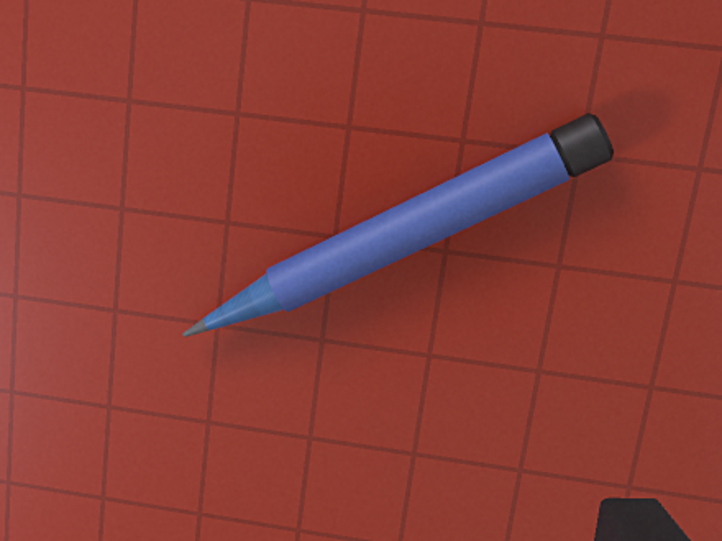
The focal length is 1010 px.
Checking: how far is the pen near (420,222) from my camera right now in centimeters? 19.8 cm
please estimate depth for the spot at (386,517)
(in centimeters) 22.5 cm
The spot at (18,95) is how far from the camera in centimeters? 20.6 cm
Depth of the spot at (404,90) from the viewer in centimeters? 20.2 cm
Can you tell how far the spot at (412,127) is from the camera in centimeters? 20.4 cm
